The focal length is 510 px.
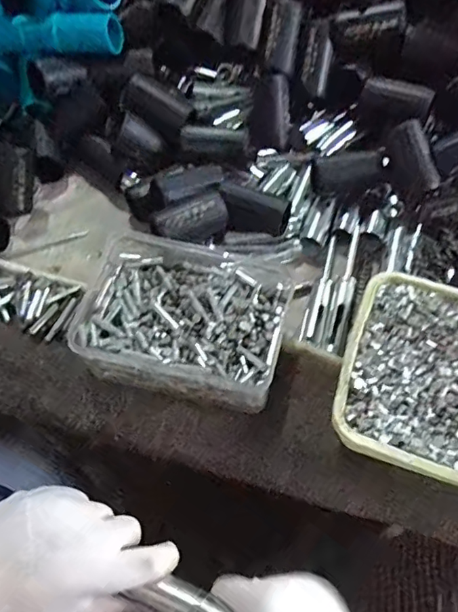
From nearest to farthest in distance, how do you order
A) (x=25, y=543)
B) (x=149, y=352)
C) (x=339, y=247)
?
1. (x=25, y=543)
2. (x=149, y=352)
3. (x=339, y=247)

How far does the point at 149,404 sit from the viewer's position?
1.266 ft

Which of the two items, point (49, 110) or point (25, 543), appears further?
point (49, 110)

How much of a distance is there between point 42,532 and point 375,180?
0.396 meters

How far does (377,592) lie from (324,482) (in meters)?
0.217

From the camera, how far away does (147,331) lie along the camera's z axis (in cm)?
36.9

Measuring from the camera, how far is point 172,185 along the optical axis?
0.461 metres

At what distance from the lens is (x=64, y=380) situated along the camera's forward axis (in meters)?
0.397

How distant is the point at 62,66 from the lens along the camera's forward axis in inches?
19.06

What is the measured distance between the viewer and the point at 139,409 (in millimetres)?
388

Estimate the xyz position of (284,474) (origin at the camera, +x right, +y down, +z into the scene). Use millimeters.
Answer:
(42, 128, 367)

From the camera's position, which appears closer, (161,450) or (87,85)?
(161,450)

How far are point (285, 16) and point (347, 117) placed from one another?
9.8 cm

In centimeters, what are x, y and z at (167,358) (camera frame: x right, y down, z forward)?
(-4.2, 3.9, 35.5)

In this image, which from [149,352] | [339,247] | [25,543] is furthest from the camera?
[339,247]

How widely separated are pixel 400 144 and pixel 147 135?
22.1cm

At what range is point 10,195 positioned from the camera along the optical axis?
0.464m

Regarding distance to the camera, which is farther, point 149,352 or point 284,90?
point 284,90

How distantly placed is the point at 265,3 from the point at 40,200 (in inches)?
10.50

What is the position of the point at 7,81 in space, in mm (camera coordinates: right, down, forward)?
(-208, -206, 531)

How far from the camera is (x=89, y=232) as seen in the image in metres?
0.497

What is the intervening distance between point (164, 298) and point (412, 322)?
0.182 meters

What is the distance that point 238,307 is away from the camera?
37.3 centimetres
